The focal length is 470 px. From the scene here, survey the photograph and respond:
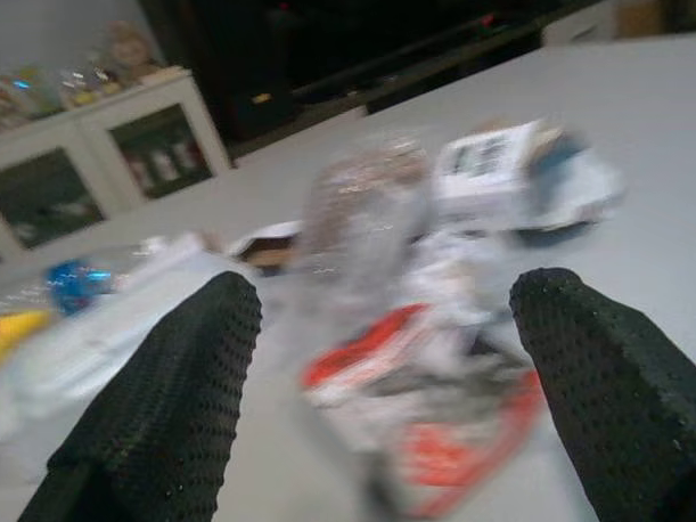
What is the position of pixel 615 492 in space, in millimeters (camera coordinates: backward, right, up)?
(-68, 40, -34)

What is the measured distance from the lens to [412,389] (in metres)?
0.18

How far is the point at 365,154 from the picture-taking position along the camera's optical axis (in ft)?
0.88

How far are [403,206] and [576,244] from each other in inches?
3.68

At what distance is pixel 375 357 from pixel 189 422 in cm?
13.4

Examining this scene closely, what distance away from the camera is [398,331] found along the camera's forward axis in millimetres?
203

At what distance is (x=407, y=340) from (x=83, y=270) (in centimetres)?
27.7

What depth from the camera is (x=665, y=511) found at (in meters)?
0.06

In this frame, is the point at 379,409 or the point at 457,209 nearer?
the point at 379,409

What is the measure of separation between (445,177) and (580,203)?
0.07 meters

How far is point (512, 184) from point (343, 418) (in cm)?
14.8

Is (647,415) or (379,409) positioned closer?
(647,415)

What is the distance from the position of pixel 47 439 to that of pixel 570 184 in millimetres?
304

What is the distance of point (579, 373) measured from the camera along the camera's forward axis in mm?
78

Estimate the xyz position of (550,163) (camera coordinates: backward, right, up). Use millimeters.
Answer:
(-269, 119, 57)

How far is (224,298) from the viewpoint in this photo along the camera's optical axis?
87 millimetres

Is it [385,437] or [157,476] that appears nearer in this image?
[157,476]

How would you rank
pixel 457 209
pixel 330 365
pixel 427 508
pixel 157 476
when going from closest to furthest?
pixel 157 476 → pixel 427 508 → pixel 330 365 → pixel 457 209

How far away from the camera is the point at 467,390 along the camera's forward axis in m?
0.17

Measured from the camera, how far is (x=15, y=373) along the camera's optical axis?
25.0 cm

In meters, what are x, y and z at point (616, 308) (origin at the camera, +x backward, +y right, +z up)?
(-0.077, 0.045, -0.008)

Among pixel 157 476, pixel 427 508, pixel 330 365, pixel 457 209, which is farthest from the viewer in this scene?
pixel 457 209

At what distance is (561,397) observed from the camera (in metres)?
0.09
